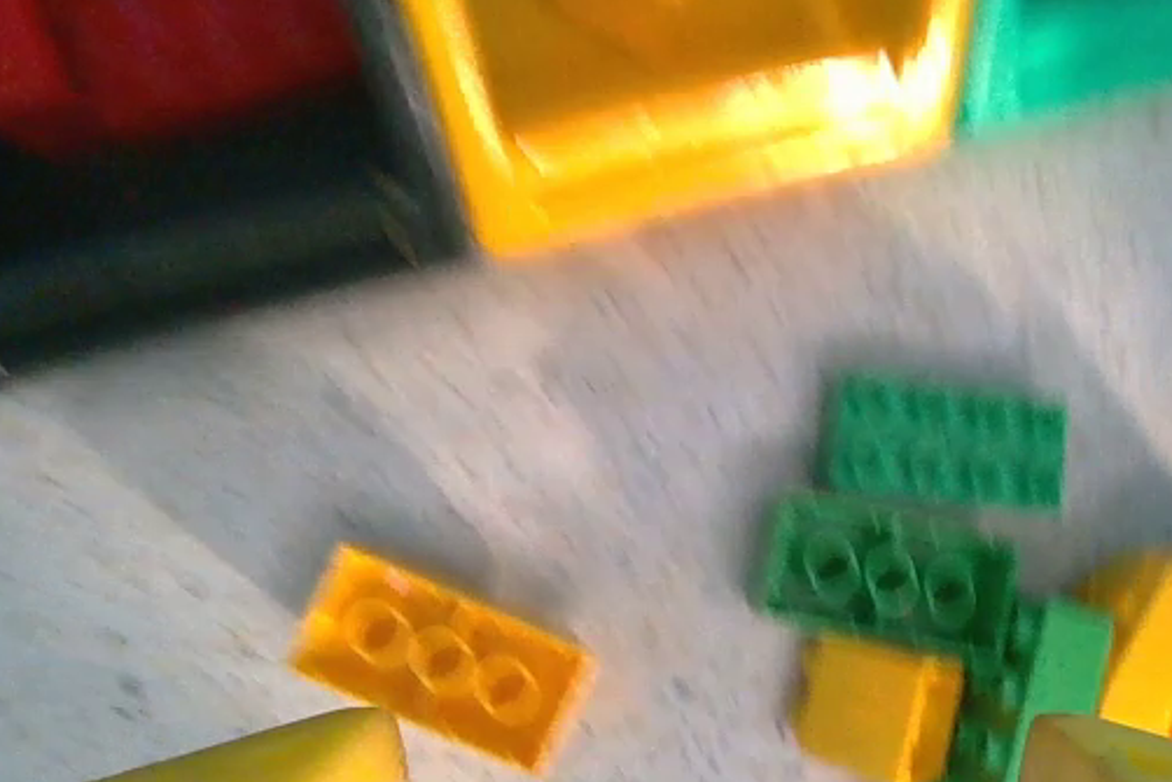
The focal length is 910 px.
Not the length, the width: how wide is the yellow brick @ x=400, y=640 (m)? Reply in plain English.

Edge to edge, the yellow brick @ x=400, y=640 spans 0.031 m.

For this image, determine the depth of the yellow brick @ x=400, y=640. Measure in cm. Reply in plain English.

The z-distance from the camera to the yellow brick @ x=400, y=640 is 21.1 cm.

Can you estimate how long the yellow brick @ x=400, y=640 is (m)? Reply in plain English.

The overall length of the yellow brick @ x=400, y=640 works out to 0.065 m.

